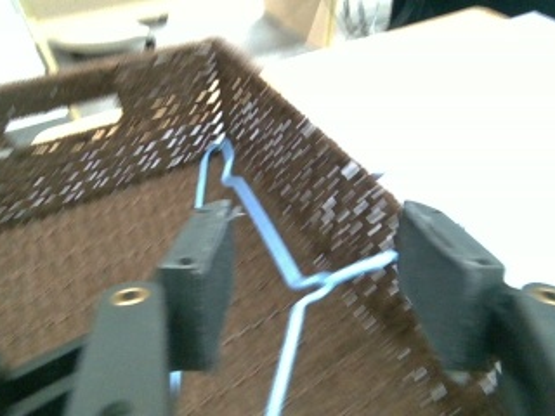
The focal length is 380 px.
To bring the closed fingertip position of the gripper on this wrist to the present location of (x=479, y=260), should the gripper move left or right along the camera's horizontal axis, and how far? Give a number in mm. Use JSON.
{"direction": "right", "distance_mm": 29}

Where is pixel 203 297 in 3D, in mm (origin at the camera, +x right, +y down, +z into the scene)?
(-14, 18, 74)

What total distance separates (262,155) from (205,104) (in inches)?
3.06

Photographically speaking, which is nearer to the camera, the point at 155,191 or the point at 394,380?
the point at 394,380

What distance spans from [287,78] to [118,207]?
29.1cm

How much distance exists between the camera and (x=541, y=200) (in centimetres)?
35.3

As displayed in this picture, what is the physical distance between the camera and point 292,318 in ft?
0.853

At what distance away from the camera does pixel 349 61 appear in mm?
541

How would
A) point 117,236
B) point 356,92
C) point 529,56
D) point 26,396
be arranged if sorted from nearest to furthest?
point 26,396 < point 117,236 < point 356,92 < point 529,56

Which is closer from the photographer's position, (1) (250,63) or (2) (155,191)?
(1) (250,63)

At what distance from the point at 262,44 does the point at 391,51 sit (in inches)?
54.67

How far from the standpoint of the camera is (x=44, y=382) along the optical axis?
62 millimetres

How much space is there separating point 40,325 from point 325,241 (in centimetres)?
20.5

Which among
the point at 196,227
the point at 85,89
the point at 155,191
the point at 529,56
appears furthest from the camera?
the point at 529,56

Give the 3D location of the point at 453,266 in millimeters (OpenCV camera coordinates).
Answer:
(35, 11, 74)

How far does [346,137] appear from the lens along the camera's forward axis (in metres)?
0.408

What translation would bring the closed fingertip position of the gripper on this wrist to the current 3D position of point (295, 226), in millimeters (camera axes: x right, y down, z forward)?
(6, 7, 193)

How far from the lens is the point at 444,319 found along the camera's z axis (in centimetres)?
7.8

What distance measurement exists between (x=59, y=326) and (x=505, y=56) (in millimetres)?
634

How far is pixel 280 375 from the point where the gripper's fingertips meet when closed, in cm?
15.7

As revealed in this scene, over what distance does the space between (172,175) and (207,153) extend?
0.042 m

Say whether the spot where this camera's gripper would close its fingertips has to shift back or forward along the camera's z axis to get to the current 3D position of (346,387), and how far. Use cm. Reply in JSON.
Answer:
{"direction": "forward", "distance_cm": 11.7}

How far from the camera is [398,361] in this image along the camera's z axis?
0.239 metres

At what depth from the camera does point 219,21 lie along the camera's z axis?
1.981 meters

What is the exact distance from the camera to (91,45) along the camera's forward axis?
1600 mm

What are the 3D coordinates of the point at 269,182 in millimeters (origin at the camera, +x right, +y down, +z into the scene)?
(-7, -21, 321)
